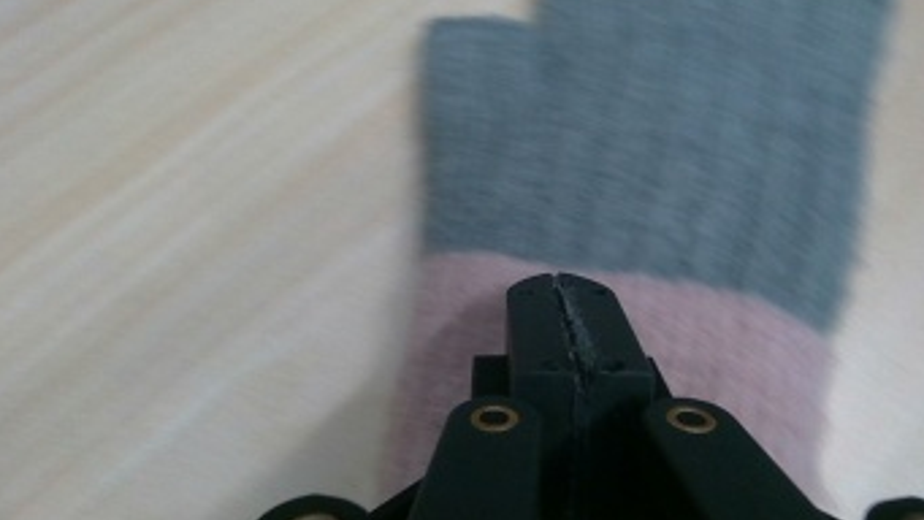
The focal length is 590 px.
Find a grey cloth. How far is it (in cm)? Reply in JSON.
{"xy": [646, 123], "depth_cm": 14.7}
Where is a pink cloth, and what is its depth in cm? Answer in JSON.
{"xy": [741, 356], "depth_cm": 12.9}
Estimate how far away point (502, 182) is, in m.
0.140
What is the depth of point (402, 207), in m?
0.136
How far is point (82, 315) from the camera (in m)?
0.124
